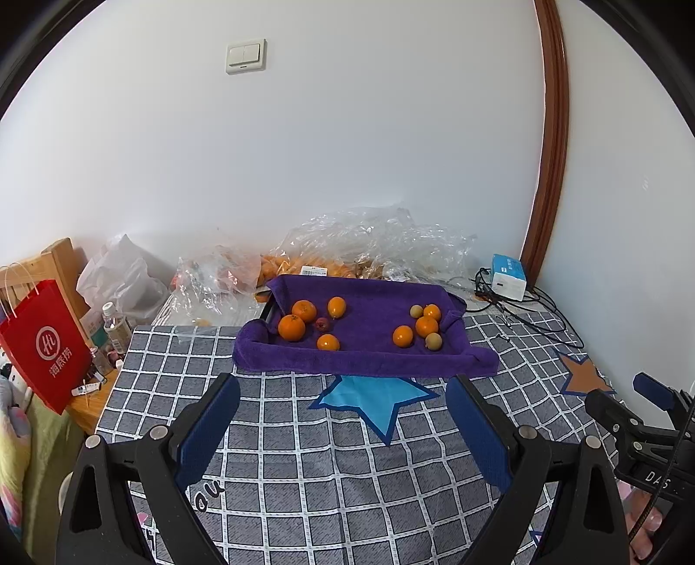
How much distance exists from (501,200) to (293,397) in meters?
0.697

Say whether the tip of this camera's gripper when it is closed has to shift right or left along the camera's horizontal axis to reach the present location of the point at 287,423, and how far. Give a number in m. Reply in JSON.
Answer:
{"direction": "left", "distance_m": 0.068}

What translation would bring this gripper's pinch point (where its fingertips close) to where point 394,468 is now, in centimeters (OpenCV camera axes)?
(5.6, 14.9, 12.0)

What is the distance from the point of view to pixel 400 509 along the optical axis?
208mm

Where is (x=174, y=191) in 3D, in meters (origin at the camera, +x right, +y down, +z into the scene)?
(-0.419, -0.272, 0.524)

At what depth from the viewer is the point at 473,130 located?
0.504 m

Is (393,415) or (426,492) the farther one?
(393,415)

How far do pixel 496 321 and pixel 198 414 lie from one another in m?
0.541

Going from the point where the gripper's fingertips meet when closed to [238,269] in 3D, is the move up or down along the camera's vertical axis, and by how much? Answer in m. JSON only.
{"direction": "up", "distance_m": 0.098}

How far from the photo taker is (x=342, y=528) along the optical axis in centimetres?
19.1

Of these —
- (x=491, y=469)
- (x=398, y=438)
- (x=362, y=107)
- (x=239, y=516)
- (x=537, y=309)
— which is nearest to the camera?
(x=491, y=469)

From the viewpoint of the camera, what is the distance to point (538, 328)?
47.1 cm

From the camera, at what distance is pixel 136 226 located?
1.804 ft

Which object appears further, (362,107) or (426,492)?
(362,107)

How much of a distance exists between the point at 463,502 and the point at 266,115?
0.741 m

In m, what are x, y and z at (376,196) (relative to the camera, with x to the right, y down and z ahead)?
(0.077, -0.246, 0.588)

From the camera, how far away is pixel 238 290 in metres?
0.463

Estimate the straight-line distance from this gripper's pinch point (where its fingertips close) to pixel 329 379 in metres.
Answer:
0.240

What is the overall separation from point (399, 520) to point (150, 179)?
2.678 feet

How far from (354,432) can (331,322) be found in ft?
0.678

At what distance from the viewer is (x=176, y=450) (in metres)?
0.059

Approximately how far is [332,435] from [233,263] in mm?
378

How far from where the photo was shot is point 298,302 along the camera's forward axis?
44.9 centimetres

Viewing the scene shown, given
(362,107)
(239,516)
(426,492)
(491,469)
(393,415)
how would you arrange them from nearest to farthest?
(491,469) → (239,516) → (426,492) → (393,415) → (362,107)

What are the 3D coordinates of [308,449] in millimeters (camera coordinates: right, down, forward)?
(-40, 166, 268)

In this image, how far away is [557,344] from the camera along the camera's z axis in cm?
42.3

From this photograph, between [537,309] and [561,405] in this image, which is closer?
[561,405]
